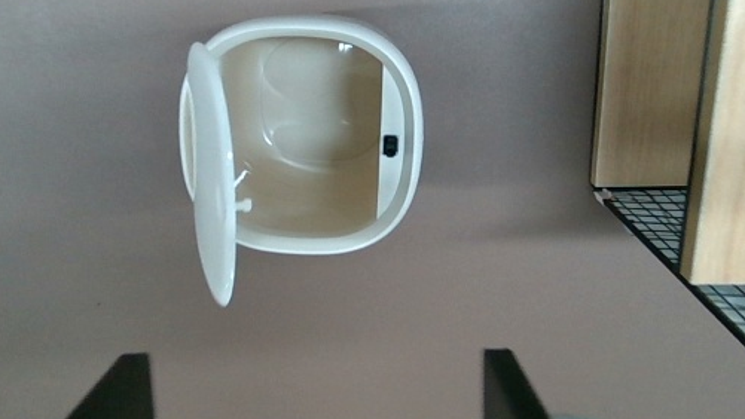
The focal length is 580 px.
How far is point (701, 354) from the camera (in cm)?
48.3
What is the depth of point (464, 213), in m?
0.460
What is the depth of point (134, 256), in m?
0.486
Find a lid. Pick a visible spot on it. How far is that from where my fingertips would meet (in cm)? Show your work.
Where the fingertips would meet: pixel (322, 346), depth ~ 15.5 cm
Lid: pixel (214, 208), depth ~ 25.3 cm
Ahead = object depth - fingertip depth = 25.3 - 15.5 = 9.8 cm
Right of the fingertips ~ -5.4 cm
Down from the fingertips ~ -2.7 cm
Total distance = sqrt(ahead**2 + right**2 + down**2) = sqrt(9.8**2 + (-5.4)**2 + (-2.7)**2) = 11.5 cm
